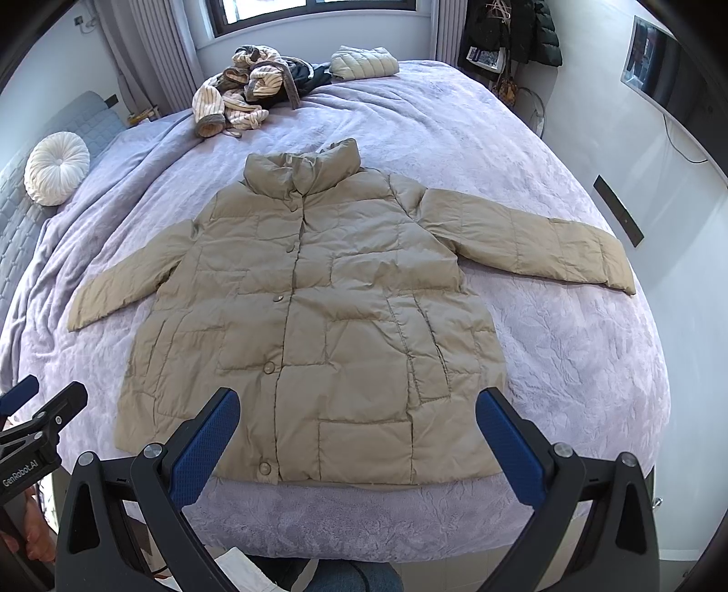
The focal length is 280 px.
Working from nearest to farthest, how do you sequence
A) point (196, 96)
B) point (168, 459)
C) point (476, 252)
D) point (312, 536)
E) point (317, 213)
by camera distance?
point (168, 459) → point (312, 536) → point (476, 252) → point (317, 213) → point (196, 96)

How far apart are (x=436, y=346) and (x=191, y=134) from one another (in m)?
1.022

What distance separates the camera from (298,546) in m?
0.234

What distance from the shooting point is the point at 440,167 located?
1.785ft

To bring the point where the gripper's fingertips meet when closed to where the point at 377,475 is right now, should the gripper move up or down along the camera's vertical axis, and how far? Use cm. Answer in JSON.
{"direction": "down", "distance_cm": 13.7}

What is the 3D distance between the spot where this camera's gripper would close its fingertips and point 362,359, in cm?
19.2

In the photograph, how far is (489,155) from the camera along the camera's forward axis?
1.826ft

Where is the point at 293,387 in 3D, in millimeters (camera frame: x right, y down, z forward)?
(-74, 89, 309)

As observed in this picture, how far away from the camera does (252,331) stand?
0.352 meters

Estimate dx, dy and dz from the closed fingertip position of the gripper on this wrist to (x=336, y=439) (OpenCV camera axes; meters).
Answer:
(-0.024, 0.100, 0.145)

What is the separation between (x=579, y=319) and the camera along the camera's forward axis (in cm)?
34.6

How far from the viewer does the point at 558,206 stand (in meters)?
0.454

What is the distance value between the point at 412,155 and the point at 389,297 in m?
0.400

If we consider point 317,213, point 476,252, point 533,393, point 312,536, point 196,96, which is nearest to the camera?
point 312,536

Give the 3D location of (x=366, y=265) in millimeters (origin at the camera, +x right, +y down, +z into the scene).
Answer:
(11, -64, 398)

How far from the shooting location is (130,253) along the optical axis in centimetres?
53.0

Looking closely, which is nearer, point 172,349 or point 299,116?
point 172,349

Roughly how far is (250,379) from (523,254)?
0.439 meters

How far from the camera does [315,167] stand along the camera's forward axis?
48.2cm

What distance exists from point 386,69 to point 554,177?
0.855 metres

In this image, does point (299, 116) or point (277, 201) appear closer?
point (277, 201)

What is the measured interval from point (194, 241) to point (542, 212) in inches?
27.09

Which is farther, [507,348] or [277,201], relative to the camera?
[277,201]

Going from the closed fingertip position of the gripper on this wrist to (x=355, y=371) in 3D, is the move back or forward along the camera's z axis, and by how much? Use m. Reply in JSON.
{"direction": "forward", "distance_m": 0.184}

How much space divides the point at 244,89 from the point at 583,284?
1204 millimetres

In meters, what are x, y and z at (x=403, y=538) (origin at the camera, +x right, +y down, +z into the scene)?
(0.051, 0.256, 0.235)

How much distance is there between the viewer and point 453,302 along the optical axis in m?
0.365
